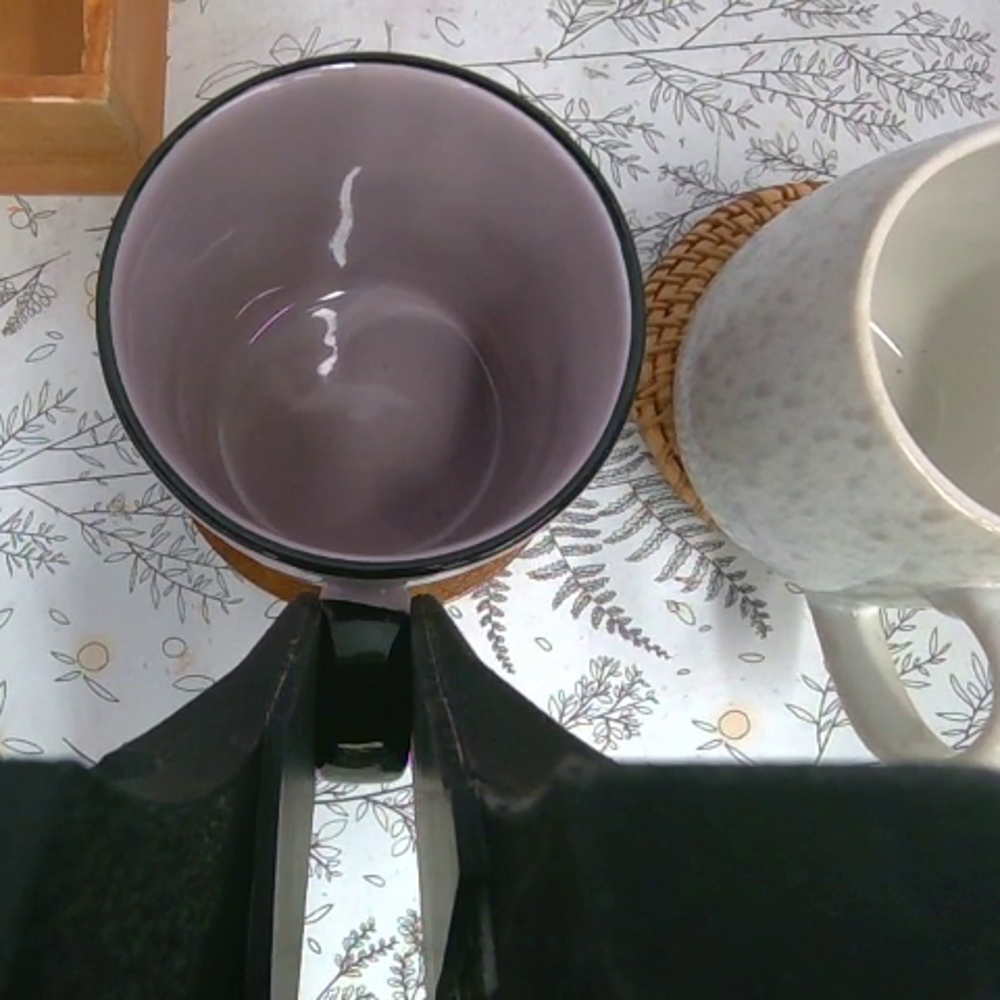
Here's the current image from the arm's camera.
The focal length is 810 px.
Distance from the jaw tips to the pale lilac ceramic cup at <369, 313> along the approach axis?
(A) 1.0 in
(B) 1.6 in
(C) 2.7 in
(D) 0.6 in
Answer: (C) 2.7 in
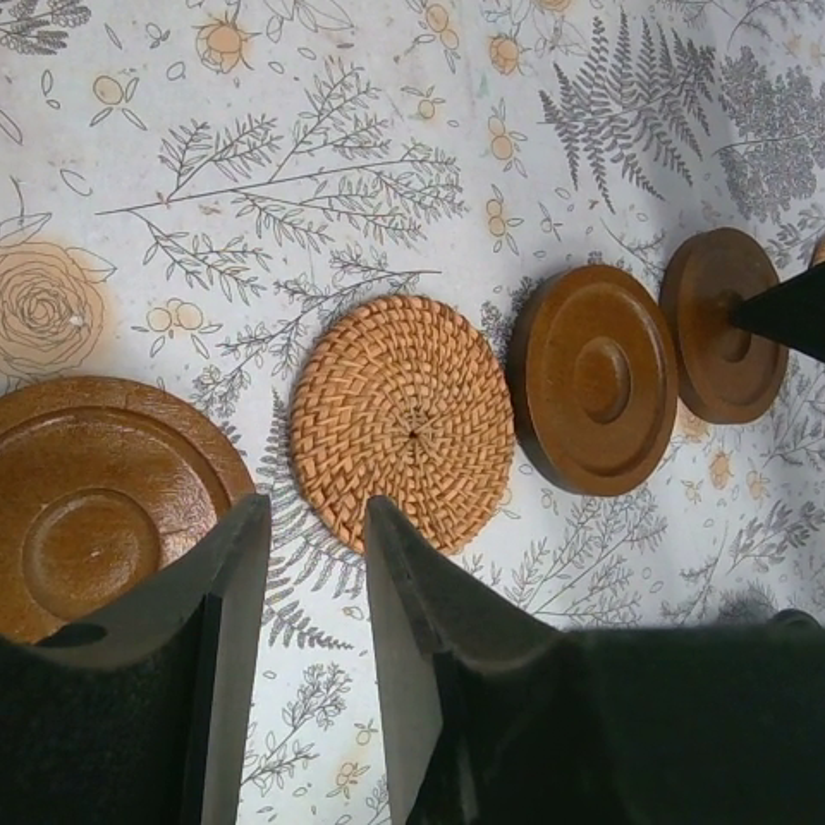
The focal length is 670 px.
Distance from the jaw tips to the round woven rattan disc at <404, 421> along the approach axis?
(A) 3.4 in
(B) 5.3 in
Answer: (A) 3.4 in
